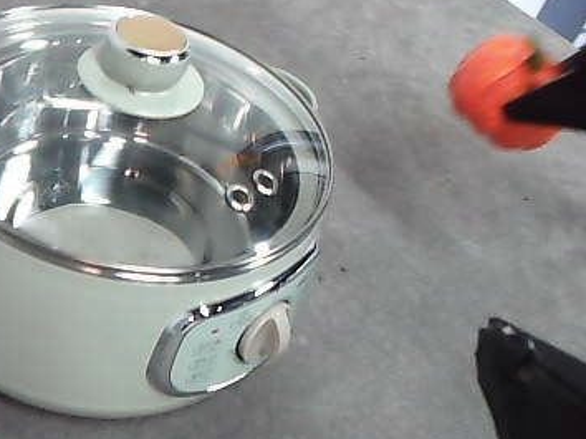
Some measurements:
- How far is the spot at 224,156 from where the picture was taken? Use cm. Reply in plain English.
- The spot at 224,156 appears at a camera distance of 51.9cm.
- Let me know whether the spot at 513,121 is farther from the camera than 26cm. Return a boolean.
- True
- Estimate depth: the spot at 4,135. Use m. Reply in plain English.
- The estimated depth of the spot at 4,135 from the camera is 0.457m.
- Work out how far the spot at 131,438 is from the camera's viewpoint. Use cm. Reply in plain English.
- Relative to the camera, the spot at 131,438 sits at a depth of 43.4cm.
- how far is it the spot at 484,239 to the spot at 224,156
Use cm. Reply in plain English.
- Going straight from the spot at 484,239 to the spot at 224,156 covers 27.1cm.
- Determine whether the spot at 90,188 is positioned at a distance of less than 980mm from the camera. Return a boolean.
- True
